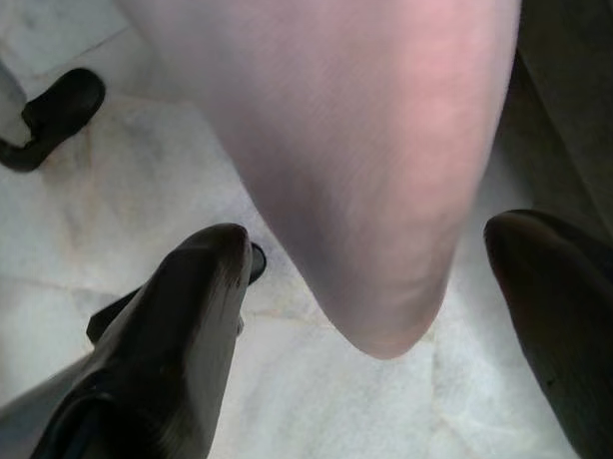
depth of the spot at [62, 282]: 61.0cm
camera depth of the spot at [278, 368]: 62.9cm
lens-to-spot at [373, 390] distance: 65.3cm
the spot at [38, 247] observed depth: 60.2cm
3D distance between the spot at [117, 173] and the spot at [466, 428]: 70.1cm
